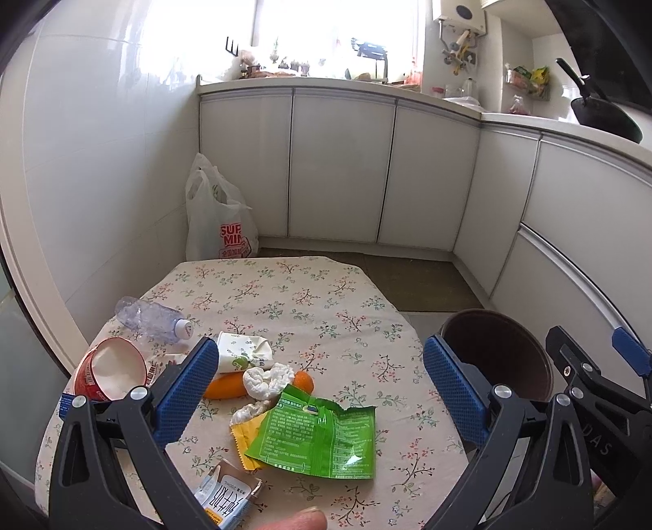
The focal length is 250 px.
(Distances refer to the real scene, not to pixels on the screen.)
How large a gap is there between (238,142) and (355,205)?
0.560 m

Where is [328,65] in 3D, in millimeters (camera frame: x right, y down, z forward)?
(45, -1230, 1139)

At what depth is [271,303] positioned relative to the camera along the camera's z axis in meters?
0.471

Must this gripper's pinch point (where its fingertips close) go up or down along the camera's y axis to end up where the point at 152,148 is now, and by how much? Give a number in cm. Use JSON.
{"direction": "up", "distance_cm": 41.8}

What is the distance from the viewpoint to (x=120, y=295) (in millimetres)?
535

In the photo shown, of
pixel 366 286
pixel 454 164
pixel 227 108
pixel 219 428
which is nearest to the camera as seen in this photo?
pixel 219 428

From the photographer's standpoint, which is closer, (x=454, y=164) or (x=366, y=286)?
(x=366, y=286)

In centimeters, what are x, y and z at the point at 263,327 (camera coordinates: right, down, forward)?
(-9.9, 9.9, 41.2)

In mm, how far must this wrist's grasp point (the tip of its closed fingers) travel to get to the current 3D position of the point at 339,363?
258

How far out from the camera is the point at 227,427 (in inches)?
10.04

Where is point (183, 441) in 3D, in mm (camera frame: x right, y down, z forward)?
(-173, 215, 224)

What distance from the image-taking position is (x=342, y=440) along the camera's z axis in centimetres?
23.8

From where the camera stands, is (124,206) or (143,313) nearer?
(143,313)

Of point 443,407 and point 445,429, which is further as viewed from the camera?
point 443,407

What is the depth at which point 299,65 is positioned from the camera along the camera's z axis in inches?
45.19

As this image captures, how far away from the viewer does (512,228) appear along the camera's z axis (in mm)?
681

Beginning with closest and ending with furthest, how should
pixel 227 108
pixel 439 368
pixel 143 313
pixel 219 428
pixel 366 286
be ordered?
pixel 439 368 → pixel 219 428 → pixel 143 313 → pixel 366 286 → pixel 227 108

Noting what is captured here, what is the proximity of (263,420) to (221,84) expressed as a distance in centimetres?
108.5

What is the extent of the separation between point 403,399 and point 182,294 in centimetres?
45.5

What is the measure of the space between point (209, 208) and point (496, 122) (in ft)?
3.813

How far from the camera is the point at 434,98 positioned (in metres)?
0.753

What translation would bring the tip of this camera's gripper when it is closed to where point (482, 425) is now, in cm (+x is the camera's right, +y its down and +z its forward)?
(5.1, 1.4, -7.5)

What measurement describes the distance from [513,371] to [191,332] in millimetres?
638

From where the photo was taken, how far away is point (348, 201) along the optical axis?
3.370 ft

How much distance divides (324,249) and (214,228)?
0.510 metres

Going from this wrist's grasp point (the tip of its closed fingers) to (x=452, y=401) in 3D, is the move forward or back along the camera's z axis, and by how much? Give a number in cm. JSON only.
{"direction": "back", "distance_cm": 5.4}

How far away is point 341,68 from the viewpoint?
1144 millimetres
